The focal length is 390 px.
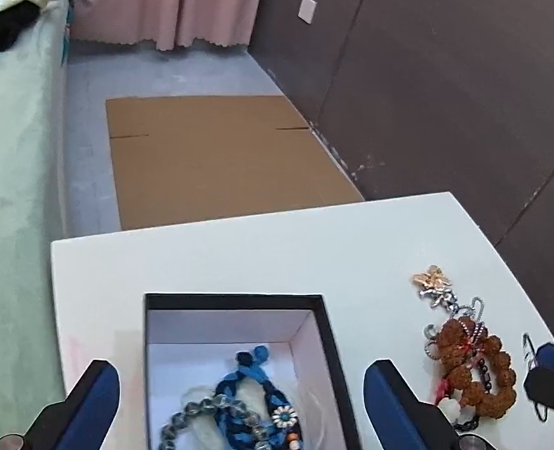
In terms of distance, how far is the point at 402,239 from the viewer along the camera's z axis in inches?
14.39

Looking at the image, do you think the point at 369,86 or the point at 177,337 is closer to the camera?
the point at 177,337

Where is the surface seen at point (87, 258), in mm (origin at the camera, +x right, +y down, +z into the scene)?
(-137, 23, 260)

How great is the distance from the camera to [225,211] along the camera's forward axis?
3.115 feet

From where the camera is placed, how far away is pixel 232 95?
137.3 cm

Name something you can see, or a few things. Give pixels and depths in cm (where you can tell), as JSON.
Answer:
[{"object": "brown bead bracelet", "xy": [474, 368]}, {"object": "grey-green bead bracelet", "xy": [195, 445]}, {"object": "blue braided bracelet", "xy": [258, 413]}, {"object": "black jewelry box", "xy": [308, 380], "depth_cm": 21.7}, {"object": "gold charm", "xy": [430, 278], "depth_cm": 33.5}, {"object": "white table", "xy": [236, 257], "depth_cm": 30.0}]

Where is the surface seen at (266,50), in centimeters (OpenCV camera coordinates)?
(-3.1, -74.3, 155.0)

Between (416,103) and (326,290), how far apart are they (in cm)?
76.3

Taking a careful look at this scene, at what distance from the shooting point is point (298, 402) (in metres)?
0.222

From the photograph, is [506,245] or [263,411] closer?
[263,411]

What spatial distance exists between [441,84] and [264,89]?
0.807m

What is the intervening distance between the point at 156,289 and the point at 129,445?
0.363ft

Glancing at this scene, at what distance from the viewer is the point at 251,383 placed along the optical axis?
0.726ft

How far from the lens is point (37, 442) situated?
0.206 ft

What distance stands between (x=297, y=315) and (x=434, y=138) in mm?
781

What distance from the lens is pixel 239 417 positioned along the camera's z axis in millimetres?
195

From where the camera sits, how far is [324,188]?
3.655 ft

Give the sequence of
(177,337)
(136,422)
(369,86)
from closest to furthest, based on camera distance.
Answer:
1. (136,422)
2. (177,337)
3. (369,86)
